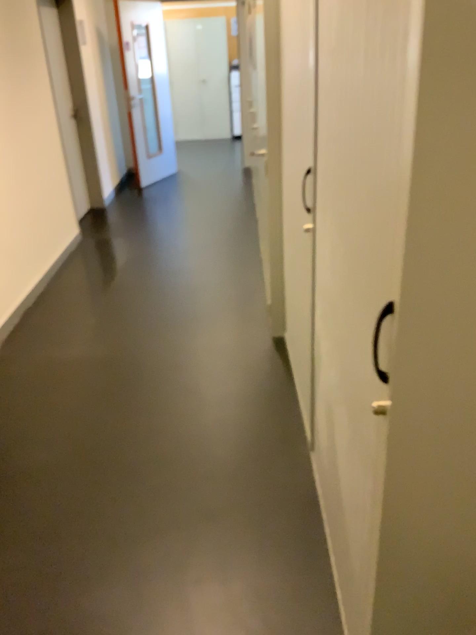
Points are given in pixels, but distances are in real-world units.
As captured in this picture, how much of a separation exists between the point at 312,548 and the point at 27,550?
0.98m

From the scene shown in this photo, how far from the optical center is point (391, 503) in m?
0.98

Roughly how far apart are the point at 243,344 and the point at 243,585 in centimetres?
151

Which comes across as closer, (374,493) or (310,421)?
(374,493)

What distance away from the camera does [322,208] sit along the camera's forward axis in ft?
4.70

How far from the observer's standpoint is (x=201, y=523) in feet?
6.28

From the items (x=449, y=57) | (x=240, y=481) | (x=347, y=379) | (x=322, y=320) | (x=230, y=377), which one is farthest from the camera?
(x=230, y=377)

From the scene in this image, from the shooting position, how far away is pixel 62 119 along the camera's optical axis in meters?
4.48

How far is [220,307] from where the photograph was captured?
349 cm

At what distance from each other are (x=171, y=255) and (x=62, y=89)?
169 cm

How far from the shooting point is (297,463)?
85.4 inches

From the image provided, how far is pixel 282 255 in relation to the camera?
2.86 meters

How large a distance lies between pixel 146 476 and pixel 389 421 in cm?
147

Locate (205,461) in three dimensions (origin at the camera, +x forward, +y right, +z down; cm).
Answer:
(220, -13, 62)

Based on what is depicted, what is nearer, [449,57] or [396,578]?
[449,57]

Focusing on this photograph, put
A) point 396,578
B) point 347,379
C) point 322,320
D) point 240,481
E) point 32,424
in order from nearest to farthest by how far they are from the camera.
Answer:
1. point 396,578
2. point 347,379
3. point 322,320
4. point 240,481
5. point 32,424

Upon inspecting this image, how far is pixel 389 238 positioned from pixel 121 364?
2274 millimetres

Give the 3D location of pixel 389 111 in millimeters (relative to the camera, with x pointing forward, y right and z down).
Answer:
(815, 231, -302)

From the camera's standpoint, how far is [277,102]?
216cm

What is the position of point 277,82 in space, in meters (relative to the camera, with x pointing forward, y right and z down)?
(2.10, 0.16, -0.89)

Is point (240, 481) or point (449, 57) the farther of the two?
point (240, 481)

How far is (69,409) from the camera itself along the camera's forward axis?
2578mm

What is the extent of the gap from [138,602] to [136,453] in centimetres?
69
